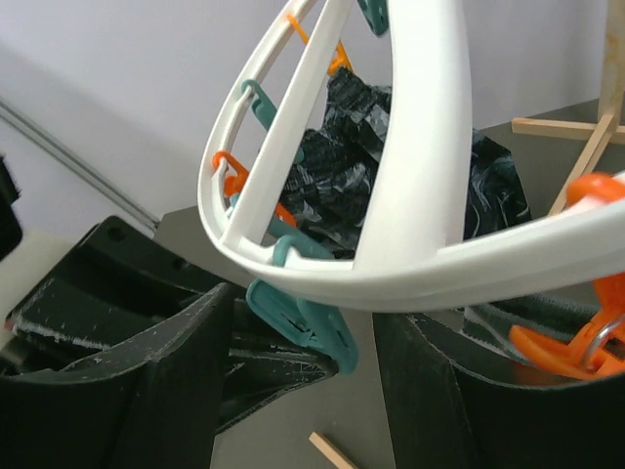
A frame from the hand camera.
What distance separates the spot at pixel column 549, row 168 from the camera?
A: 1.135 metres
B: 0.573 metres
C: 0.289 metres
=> B
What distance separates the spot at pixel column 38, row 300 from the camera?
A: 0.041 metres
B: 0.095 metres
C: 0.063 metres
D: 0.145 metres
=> D
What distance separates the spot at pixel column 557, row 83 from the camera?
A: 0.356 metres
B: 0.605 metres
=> B
